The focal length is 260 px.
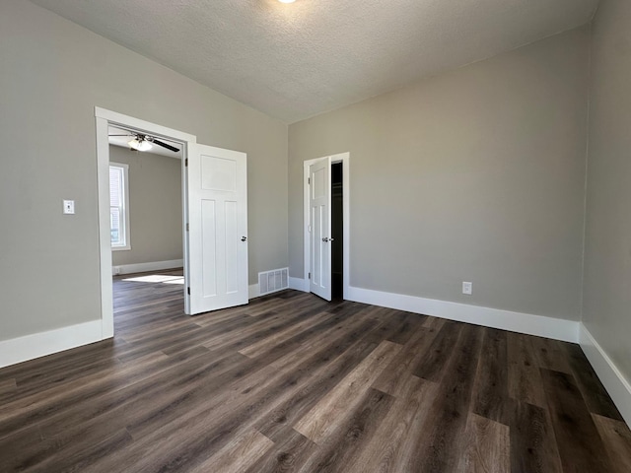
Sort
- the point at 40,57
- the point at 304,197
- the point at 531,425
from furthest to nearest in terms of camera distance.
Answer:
1. the point at 304,197
2. the point at 40,57
3. the point at 531,425

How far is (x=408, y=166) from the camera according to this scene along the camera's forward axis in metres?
3.17

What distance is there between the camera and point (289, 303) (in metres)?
3.60

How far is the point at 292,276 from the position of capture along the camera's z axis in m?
4.43

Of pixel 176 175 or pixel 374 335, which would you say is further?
pixel 176 175

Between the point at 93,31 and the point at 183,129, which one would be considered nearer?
the point at 93,31

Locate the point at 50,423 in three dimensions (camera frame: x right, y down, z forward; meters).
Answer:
(-1.43, 1.01, 1.42)

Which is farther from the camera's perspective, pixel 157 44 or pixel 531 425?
pixel 157 44

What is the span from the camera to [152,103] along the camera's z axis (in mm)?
2758

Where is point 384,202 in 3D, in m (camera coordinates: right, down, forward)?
(0.88, -0.44, 3.38)

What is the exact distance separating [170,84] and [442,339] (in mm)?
3858

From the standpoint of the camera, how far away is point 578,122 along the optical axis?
227 cm

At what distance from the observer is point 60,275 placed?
7.33 ft

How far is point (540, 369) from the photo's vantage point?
1.93 meters

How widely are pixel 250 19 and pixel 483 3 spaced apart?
181 centimetres

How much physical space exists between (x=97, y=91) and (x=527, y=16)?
374cm

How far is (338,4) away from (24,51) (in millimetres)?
2457

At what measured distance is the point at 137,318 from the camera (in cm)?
297

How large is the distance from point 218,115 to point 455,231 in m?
3.22

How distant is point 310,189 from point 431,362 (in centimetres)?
284

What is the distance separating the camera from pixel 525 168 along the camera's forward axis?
2.50 m

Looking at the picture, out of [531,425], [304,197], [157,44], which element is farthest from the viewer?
[304,197]

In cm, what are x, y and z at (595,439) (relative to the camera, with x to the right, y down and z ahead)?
(137, 100, 129)
